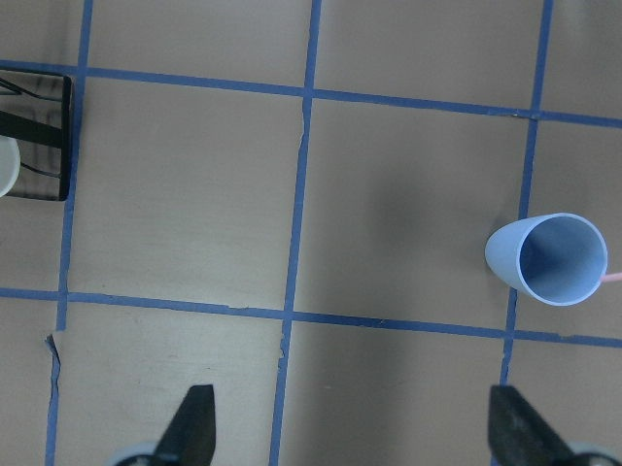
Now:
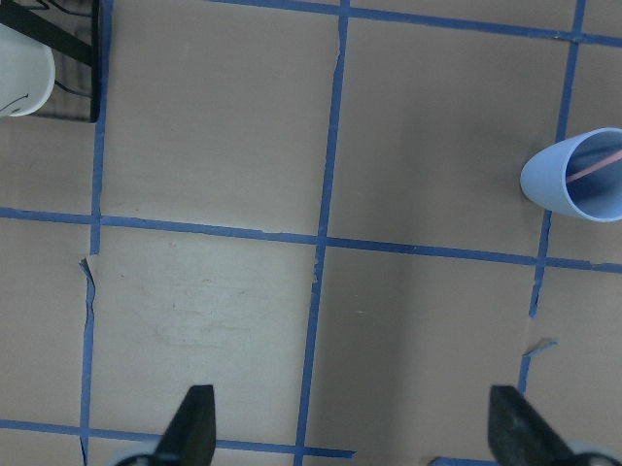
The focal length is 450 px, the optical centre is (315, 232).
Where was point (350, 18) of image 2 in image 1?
[314, 99]
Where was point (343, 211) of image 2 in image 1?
[309, 285]
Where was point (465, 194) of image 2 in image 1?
[430, 268]
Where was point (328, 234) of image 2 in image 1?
[295, 308]
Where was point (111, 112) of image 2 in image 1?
[80, 190]
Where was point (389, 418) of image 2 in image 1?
out of view
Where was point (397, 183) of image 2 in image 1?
[362, 257]
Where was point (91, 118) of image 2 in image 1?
[61, 197]
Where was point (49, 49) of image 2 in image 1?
[14, 140]
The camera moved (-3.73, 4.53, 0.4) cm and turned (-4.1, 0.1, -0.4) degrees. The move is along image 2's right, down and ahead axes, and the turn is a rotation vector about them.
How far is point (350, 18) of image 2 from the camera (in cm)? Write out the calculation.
Match in image 1: (314, 99)
Lens distortion: small
With the camera's turn undone = (314, 99) rotated by (4.1, -0.1, 0.4) degrees = (314, 63)
Parallax in y = 63 − 18 = 45 px
Pixels from centre = 63 − 232 = -169 px
Depth = (focal length × move down − pixels from centre × move ahead) ÷ parallax = (450 × 4.53 − (-169) × 0.4) ÷ 45 = (2038.5 − (-67.6)) ÷ 45 = 2106.1 ÷ 45 = 46.8 cm
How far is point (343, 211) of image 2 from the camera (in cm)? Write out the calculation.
Match in image 1: (309, 285)
Lens distortion: small
With the camera's turn undone = (309, 285) rotated by (4.1, -0.1, 0.4) degrees = (308, 253)
Parallax in y = 253 − 211 = 42 px
Pixels from centre = 253 − 232 = 21 px
Depth = (focal length × move down − pixels from centre × move ahead) ÷ parallax = (450 × 4.53 − 21 × 0.4) ÷ 42 = (2038.5 − 8.4) ÷ 42 = 2030.1 ÷ 42 = 48.3 cm
